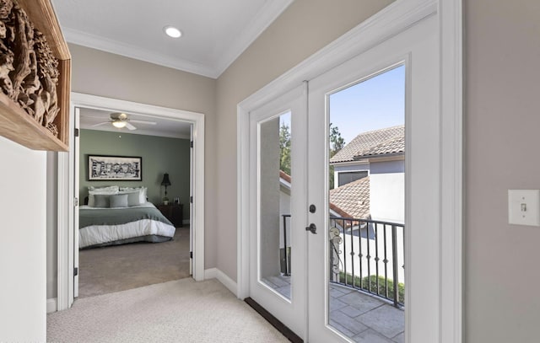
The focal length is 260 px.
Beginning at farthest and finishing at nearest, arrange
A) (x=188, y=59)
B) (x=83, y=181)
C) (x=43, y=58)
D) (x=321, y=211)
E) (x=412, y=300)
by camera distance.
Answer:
(x=83, y=181) → (x=188, y=59) → (x=321, y=211) → (x=412, y=300) → (x=43, y=58)

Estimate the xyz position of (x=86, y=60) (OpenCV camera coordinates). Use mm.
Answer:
(-1830, -1111, 2568)

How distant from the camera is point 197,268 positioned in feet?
10.1

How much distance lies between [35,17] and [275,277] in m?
2.20

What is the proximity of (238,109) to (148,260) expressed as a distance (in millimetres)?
2770

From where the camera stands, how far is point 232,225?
281 centimetres

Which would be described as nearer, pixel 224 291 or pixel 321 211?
pixel 321 211

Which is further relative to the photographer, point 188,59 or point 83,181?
point 83,181

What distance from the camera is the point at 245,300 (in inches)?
99.9

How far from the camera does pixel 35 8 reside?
79 centimetres

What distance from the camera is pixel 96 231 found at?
14.8 ft

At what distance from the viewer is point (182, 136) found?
291 inches

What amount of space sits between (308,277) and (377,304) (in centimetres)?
50

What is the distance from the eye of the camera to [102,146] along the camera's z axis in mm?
6422

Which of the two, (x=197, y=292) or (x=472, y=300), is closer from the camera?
(x=472, y=300)

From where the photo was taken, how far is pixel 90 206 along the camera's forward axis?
5.72 meters

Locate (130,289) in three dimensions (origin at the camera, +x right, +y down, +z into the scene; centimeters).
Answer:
(-153, 129, 282)

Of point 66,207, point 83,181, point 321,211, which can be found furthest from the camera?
point 83,181

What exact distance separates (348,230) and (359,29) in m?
1.18

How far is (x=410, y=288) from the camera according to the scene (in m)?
1.25

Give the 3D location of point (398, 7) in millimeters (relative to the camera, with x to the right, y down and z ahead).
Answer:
(605, -773, 1210)

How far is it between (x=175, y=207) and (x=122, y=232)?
2145mm

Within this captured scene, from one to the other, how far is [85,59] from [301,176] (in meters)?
2.46
